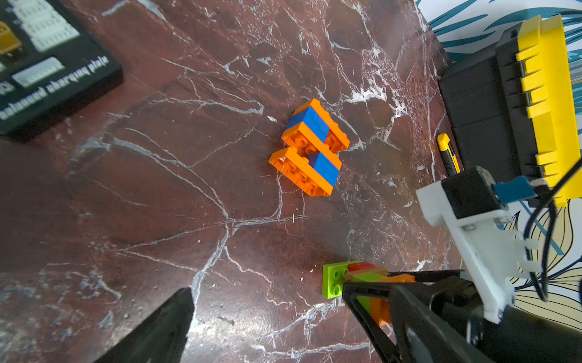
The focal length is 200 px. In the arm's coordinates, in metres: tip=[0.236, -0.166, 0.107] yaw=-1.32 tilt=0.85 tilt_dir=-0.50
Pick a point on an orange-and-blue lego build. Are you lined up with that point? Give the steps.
Orange-and-blue lego build: at (309, 153)
Where the gripper would land, going straight down: (220, 256)
Error right in the picture ~ 0.084 m
Error up in the picture ~ 0.089 m
Picture right, in the arm's axes = (cos(yaw), sin(yaw)) = (cos(-1.32), sin(-1.32)) = (0.248, -0.969)
Picture up, in the arm's axes = (-sin(yaw), cos(yaw)) = (0.969, 0.248)
Move = error right * picture right + error up * picture up = 0.084 * (0.248, -0.969) + 0.089 * (0.969, 0.248) = (0.107, -0.059) m
Goal = tip + move = (0.236, -0.166) + (0.107, -0.059) = (0.343, -0.225) m
Length of the move = sqrt(0.107**2 + (-0.059)**2) = 0.122 m
Lined up (within 0.02 m)? 0.122 >= 0.02, so no
